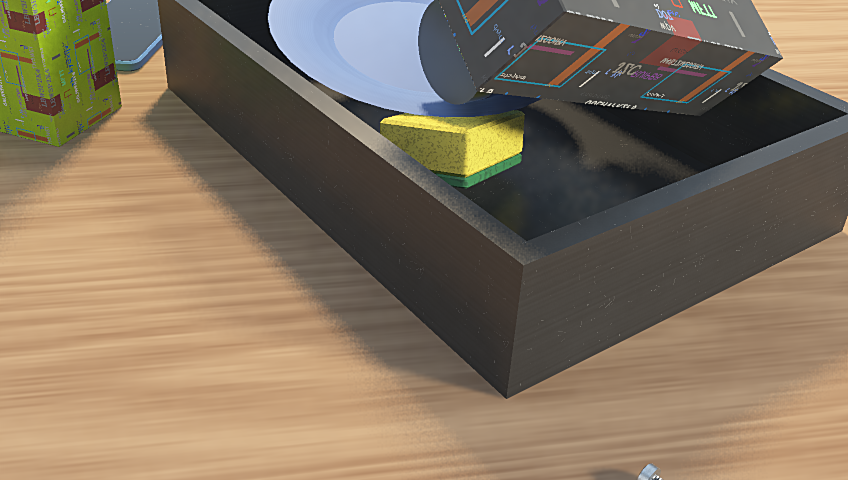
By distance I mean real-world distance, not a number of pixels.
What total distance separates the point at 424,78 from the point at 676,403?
26.7cm

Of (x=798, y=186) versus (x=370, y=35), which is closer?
(x=798, y=186)

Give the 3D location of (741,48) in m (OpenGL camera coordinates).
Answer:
(0.170, 0.102, -0.502)

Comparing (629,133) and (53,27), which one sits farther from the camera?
(629,133)

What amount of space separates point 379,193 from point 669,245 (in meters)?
0.142

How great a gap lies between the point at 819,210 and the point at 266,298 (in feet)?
1.012

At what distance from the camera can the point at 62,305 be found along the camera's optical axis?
0.467 m

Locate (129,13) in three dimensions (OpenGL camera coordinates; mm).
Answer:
(-241, 185, -767)

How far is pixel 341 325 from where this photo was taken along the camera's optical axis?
1.523 ft

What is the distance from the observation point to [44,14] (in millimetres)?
556

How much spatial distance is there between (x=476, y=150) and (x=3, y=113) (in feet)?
1.017

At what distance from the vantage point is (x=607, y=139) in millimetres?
634

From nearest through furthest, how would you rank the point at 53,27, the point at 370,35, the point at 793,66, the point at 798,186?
the point at 798,186 < the point at 53,27 < the point at 370,35 < the point at 793,66

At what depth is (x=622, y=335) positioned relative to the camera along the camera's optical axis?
0.461 m

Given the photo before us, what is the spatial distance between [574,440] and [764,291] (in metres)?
0.163

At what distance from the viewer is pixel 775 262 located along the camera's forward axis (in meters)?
0.524

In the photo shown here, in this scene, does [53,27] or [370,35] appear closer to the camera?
[53,27]

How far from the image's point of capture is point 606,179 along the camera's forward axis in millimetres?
589

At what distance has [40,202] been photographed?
1.784ft

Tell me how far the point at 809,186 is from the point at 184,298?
334 millimetres

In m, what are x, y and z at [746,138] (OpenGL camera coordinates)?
(0.199, 0.062, -0.578)

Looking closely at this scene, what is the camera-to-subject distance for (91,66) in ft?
1.990

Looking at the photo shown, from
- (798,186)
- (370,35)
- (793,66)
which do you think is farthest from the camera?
(793,66)
